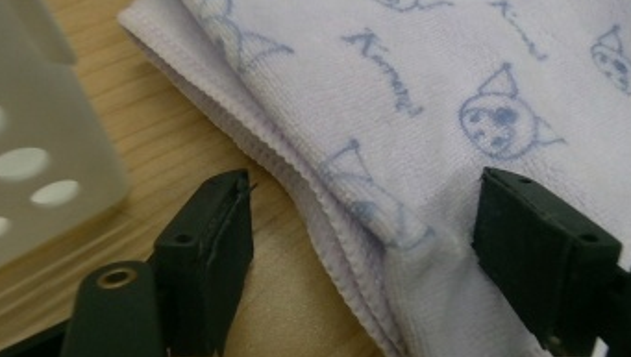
### Would you say the point at <152, 69> is behind the point at <232, 187>, depth-wise, from the camera's view? Return a boolean.
true

### Could you check which is nearer to the camera, the point at <169, 198> or the point at <23, 195>?
point at <23, 195>

### camera to the point at <343, 356> distance pls
I need it in centimetres.
10.3

### Give the depth of the point at <4, 241> relative to the camera. I need it in centimetres.
9.1

### How far are the point at <95, 0> and the point at <23, 195> from each other (centimetres)?
9.2

